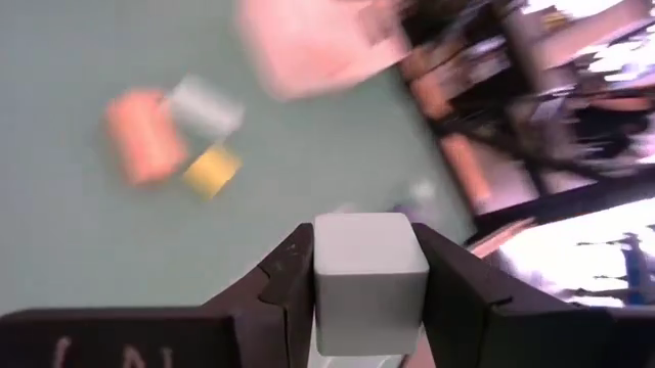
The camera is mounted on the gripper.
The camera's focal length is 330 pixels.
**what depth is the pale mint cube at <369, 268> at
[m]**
Estimated at 0.086m.

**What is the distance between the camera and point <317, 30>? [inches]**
Roughly 19.0in.

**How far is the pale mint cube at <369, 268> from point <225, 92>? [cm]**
I'd say 31.0cm.

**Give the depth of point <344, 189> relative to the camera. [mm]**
The depth is 427mm.

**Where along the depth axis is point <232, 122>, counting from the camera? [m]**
0.340m or so.

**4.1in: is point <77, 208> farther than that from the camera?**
Yep

